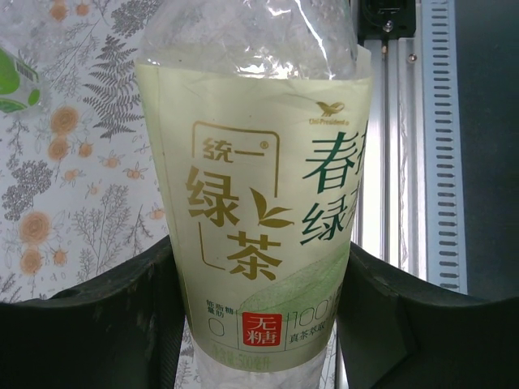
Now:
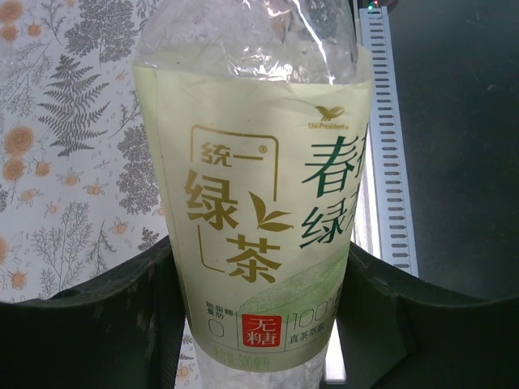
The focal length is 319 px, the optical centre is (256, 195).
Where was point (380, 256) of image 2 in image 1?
[425, 263]
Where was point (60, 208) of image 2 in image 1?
[101, 190]
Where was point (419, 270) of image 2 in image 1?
[468, 281]
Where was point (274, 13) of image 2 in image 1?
moved
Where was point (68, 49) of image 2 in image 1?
[114, 29]
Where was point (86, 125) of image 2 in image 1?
[128, 107]
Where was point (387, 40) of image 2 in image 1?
[450, 27]
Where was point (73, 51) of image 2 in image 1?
[119, 32]
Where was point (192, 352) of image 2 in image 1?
hidden
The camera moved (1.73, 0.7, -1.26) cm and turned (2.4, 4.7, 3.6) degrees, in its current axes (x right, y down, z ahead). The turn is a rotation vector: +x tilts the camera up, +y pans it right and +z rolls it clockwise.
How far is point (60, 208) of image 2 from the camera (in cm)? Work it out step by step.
Match in image 1: (101, 190)
Lens distortion: small
With the camera's turn undone = (101, 190) rotated by (-2.4, -4.7, -3.6) degrees = (68, 214)
Parallax in x = 68 - 60 = 8 px, too small to triangulate
Depth by eye: about 39.6 cm
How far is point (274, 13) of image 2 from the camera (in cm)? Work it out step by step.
Match in image 1: it moved, so can't triangulate
Depth by eye: about 6.4 cm
